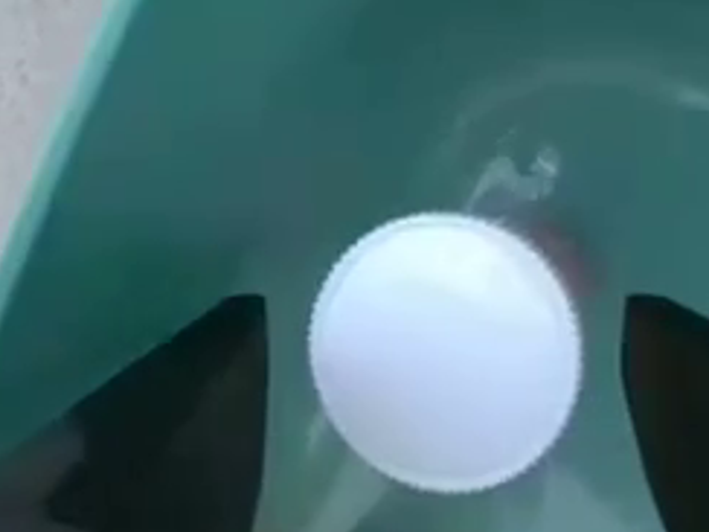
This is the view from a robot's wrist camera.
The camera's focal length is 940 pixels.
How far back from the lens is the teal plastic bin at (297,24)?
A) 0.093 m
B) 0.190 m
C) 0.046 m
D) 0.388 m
A

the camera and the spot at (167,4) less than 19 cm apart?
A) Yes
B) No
A

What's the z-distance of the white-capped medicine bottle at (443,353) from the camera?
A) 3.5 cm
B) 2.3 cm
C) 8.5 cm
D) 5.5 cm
C

